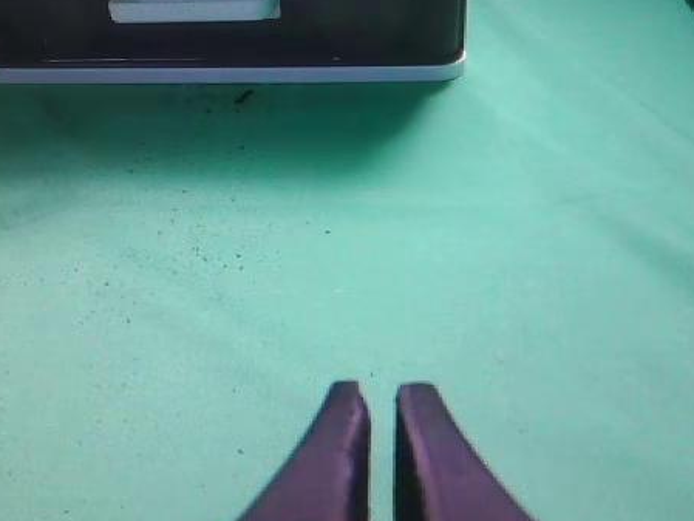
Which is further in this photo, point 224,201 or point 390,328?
point 224,201

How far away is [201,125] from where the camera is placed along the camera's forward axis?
466 millimetres

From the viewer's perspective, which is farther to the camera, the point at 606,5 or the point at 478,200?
the point at 606,5

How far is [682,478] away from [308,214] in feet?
0.69

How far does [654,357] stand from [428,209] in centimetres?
13.4

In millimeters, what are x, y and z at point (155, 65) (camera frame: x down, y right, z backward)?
(-131, -128, -508)

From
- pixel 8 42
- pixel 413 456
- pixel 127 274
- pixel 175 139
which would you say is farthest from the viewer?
pixel 8 42

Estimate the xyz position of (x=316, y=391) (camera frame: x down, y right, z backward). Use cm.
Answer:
(5.1, -1.2, -30.2)

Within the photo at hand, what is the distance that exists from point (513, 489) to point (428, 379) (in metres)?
0.06

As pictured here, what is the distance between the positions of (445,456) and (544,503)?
0.610 ft

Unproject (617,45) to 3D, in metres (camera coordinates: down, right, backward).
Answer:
(-0.152, 0.191, -0.521)

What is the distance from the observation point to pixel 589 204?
1.251 ft

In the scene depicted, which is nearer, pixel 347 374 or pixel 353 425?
pixel 353 425

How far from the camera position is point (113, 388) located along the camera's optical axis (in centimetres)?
31.3

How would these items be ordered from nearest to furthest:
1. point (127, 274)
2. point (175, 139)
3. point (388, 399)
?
point (388, 399), point (127, 274), point (175, 139)

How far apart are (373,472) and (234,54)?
0.32m

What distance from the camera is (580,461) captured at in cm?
27.0

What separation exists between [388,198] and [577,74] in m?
0.18

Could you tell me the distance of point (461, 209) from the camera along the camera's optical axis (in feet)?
1.26

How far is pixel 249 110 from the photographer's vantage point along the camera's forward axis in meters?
0.48

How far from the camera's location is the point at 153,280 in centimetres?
36.0

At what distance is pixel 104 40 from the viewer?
0.51 metres

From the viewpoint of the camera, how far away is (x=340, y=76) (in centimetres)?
49.5
